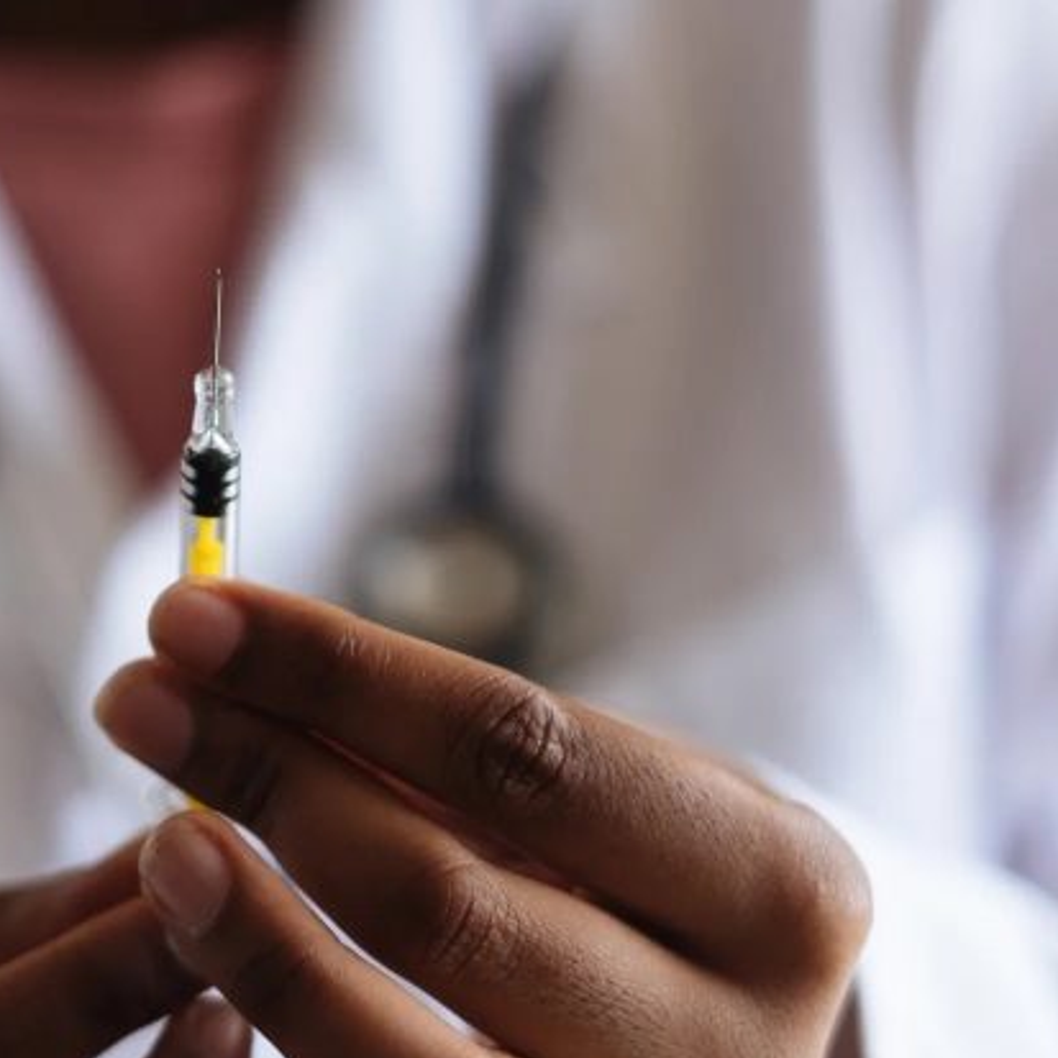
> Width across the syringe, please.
8 mm
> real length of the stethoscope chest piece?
39 mm
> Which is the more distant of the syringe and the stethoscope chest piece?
the stethoscope chest piece
